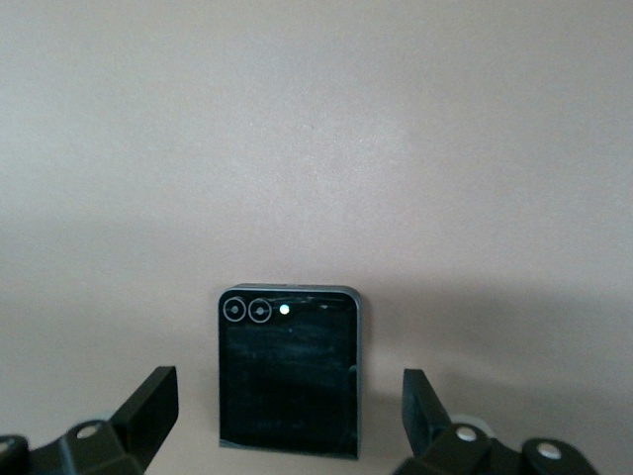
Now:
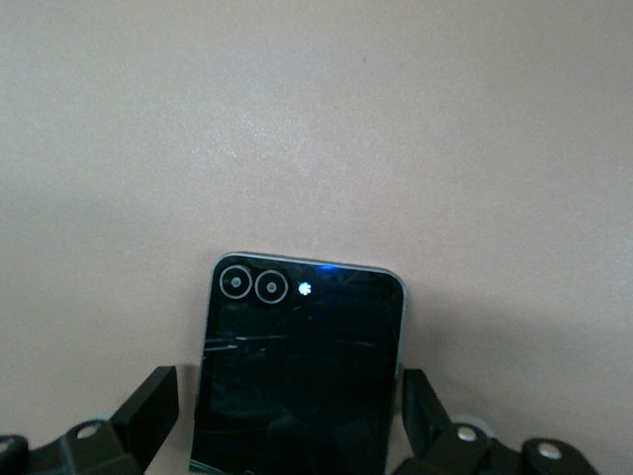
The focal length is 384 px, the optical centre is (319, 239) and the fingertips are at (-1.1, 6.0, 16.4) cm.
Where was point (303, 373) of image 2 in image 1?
[290, 372]
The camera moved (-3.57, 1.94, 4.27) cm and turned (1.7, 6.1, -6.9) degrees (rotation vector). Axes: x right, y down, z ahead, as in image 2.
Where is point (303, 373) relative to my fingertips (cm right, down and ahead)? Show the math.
In image 1: (290, 372)
Lens distortion: small
With the camera's turn undone = (290, 372) rotated by (-1.7, -6.1, 6.9) degrees = (231, 380)
Parallax in x = 231 - 303 = -72 px
Pixels from centre = 231 - 319 = -88 px
Depth = (focal length * move right - pixels from centre * move ahead) / parallax = (384 * (-3.57) - (-88) * 4.27) / (-72) = (-1370.88 - (-375.76)) / (-72) = -995.12 / (-72) = 13.8 cm
Right of the camera = (x - centre x) * depth / focal length = (303 - 319) * 13.8 / 384 = -0.6 cm
Down from the camera = (y - centre y) * depth / focal length = (373 - 239) * 13.8 / 384 = 4.8 cm
Offset = (right, down, depth) - fingertips = (-0.6, 4.8, 13.8) - (-1.1, 6.0, 16.4) = (0.5, -1.2, -2.6) cm
Between the fingers? maybe
